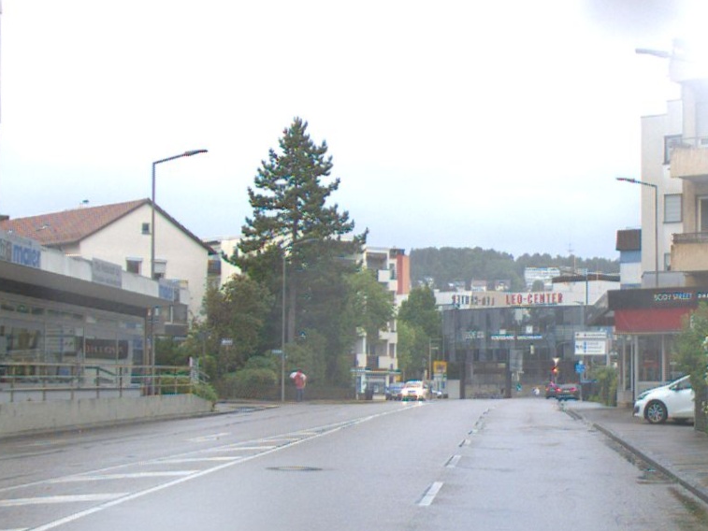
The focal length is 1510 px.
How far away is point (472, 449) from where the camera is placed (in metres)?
26.5

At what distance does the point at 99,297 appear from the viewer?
156 feet

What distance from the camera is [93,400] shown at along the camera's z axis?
40.7 metres

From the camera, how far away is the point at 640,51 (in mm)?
35871

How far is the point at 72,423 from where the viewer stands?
127ft

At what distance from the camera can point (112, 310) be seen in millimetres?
49069

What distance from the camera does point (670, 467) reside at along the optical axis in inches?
829

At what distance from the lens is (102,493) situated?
53.7ft
